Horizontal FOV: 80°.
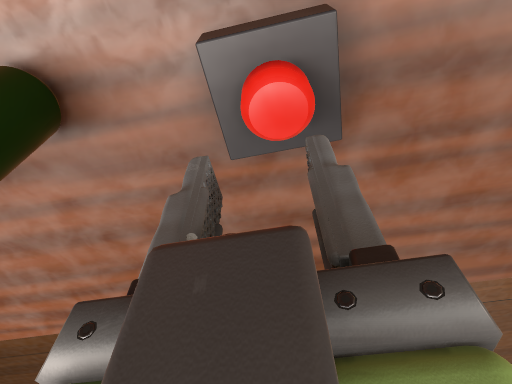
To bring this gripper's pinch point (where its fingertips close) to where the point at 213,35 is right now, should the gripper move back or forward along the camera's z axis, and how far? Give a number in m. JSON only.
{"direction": "forward", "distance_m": 0.065}

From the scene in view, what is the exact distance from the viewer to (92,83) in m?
0.268

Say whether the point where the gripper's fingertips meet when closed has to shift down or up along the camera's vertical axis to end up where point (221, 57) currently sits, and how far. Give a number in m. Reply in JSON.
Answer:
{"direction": "up", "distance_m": 0.086}

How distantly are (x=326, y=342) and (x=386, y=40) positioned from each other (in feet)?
0.891

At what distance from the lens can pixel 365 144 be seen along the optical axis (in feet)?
1.008

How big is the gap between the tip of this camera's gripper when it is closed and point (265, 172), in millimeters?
170

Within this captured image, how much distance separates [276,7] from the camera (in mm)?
234

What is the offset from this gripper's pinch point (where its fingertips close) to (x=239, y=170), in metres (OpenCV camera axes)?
(-0.020, -0.011, 0.168)

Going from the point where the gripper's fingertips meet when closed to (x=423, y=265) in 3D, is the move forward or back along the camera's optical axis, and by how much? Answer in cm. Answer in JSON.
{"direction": "back", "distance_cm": 8.9}

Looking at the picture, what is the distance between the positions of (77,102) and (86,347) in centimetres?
27.0

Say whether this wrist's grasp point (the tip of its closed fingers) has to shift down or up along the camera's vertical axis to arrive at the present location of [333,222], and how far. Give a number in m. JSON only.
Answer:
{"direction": "down", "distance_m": 0.022}

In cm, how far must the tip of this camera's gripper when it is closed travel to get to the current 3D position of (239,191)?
18.6

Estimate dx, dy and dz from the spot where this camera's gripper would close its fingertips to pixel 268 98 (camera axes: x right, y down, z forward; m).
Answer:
(0.006, -0.052, 0.050)

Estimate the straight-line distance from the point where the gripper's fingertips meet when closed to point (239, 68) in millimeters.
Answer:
106

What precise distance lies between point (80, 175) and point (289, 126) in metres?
0.240

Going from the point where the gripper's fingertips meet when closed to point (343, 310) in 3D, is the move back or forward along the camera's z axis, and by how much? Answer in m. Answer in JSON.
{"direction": "back", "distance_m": 0.094}

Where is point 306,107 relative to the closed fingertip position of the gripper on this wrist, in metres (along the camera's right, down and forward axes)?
(0.033, -0.047, 0.055)

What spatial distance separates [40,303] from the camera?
1.556 ft

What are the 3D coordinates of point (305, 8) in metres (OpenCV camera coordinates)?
(0.037, -0.139, 0.231)

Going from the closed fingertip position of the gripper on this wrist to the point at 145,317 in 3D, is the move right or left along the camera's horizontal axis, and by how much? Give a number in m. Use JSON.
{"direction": "left", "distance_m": 0.020}
